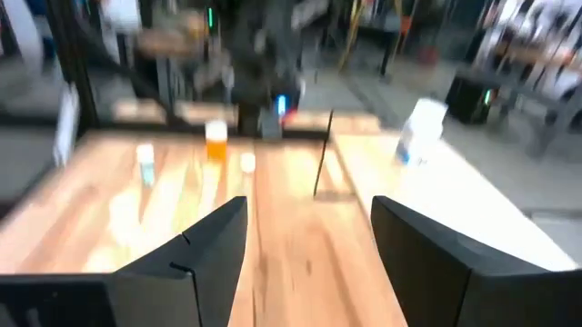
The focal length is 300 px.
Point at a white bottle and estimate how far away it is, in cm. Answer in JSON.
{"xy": [421, 134], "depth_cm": 38.5}
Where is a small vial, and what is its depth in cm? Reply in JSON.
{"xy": [144, 149], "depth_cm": 52.2}
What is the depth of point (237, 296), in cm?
36.5
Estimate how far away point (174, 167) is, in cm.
56.7
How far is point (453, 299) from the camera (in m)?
0.066
